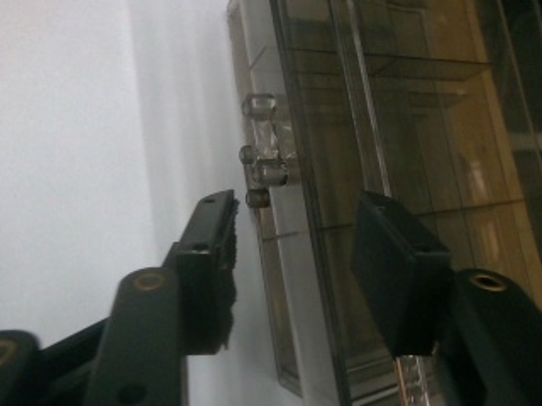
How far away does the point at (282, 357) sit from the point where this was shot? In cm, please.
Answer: Close to 20.9 cm.
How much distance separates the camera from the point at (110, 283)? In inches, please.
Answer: Maybe 7.4 in.
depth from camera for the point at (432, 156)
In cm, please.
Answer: Somewhere near 21.5 cm.
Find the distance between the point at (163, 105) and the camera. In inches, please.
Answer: About 8.4 in from the camera.
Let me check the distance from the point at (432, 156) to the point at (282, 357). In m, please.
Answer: approx 0.144 m
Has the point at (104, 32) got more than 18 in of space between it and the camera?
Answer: nope
